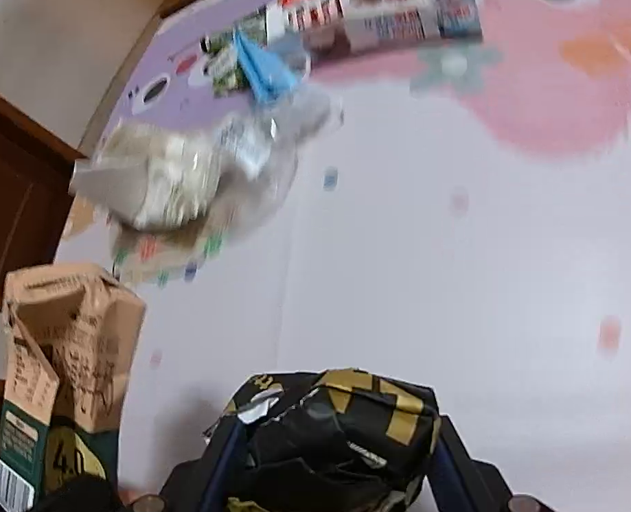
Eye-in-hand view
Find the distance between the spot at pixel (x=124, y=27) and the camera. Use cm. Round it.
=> ~222 centimetres
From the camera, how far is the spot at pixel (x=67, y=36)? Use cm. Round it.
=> ~184 centimetres
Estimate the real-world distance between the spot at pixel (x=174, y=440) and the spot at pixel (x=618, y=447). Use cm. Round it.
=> ~26 centimetres
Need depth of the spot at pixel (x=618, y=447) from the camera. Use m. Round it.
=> ~0.14 metres
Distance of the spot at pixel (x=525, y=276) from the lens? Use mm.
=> ~193 millimetres
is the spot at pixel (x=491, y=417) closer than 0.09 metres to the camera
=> no
